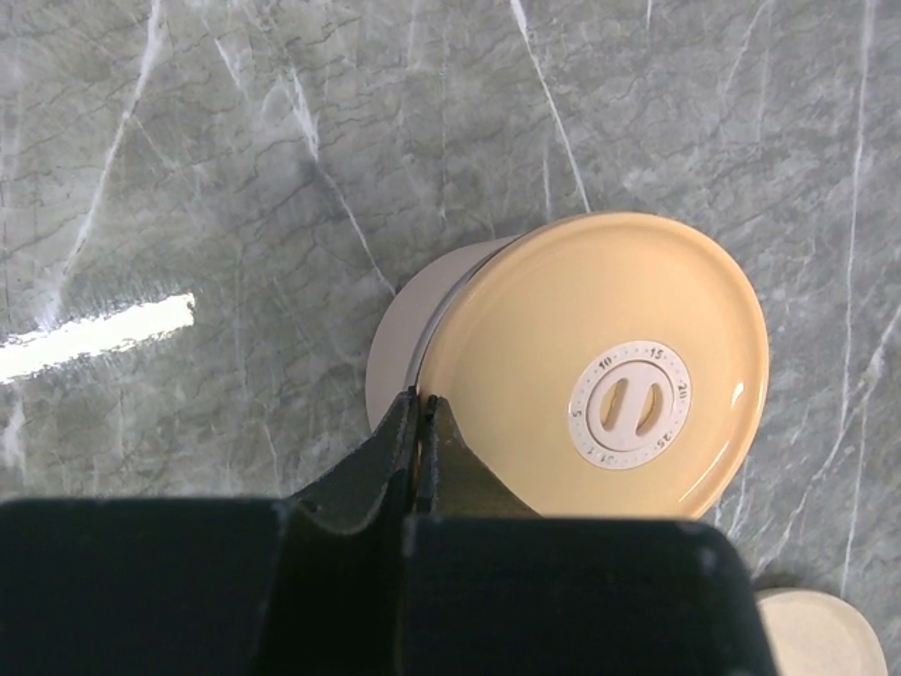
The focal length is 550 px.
Horizontally, the tan lid near (x=599, y=359) is offset from the gripper to the right.
The remaining forward travel before the fingers are even with the tan lid near (x=599, y=359) is 0.017m.
